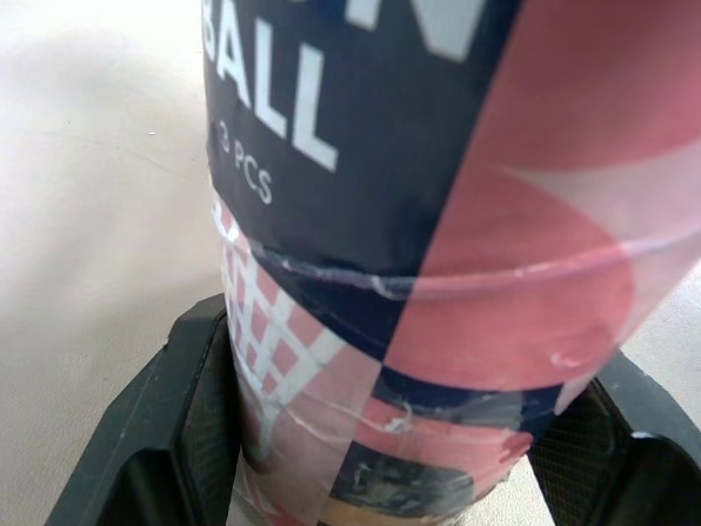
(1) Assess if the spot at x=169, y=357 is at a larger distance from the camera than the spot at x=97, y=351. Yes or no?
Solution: No
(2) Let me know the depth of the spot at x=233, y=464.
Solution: 7.4 centimetres
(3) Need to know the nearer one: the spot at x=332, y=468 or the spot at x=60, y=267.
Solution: The spot at x=332, y=468
